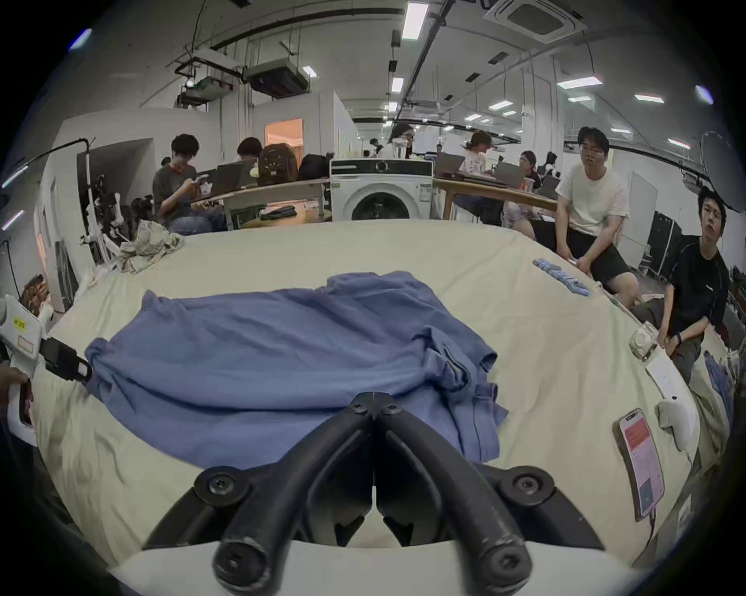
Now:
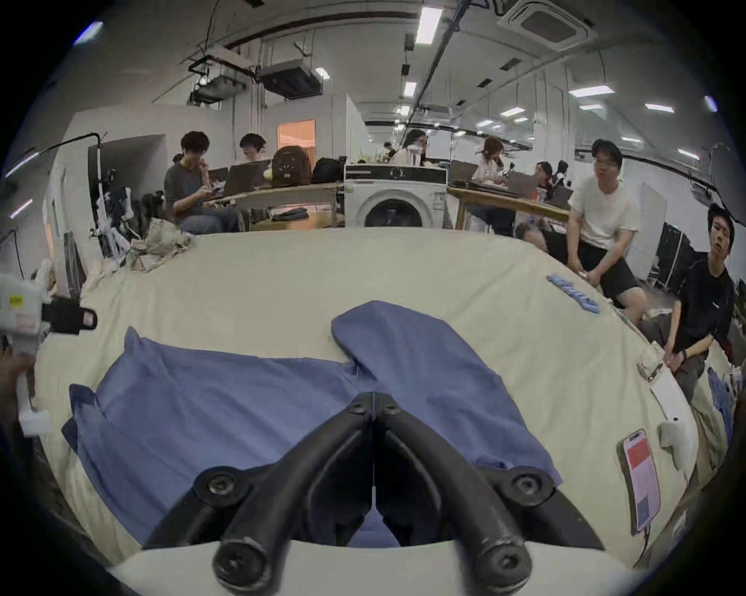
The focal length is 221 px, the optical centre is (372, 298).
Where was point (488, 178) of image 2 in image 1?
[475, 169]
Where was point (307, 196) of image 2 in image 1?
[293, 193]
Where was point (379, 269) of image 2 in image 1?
[363, 257]
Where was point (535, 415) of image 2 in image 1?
[524, 394]
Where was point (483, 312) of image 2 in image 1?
[467, 294]
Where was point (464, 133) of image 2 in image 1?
[452, 127]
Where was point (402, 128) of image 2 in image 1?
[390, 124]
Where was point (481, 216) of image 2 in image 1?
[469, 208]
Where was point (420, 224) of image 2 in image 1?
[407, 216]
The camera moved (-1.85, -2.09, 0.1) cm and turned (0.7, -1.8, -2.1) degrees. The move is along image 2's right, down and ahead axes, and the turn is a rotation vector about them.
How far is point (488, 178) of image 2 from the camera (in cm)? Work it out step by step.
In image 1: (475, 169)
Lens distortion: too large to triangulate
Depth ≈ 159.0 cm
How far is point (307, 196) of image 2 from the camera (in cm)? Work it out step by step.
In image 1: (293, 193)
Lens distortion: too large to triangulate
Depth ≈ 121.6 cm
